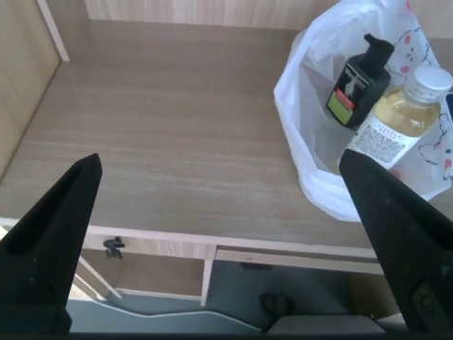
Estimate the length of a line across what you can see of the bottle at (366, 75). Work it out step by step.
True size ≈ 12.8 cm
Edge pixels: (336, 119), (389, 42)
Size in pixels = √((389 − 336)² + (119 − 42)²) = 93 px
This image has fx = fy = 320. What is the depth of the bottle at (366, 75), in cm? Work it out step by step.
Depth = focal length × true size ÷ size in pixels = 320 × 12.8 ÷ 93 = 44.0 cm
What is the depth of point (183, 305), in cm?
99.3
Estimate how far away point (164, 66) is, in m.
0.574
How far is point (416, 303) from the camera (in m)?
0.086
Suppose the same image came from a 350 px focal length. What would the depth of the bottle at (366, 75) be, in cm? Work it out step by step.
Depth = focal length × true size ÷ size in pixels = 350 × 12.8 ÷ 93 = 48.2 cm
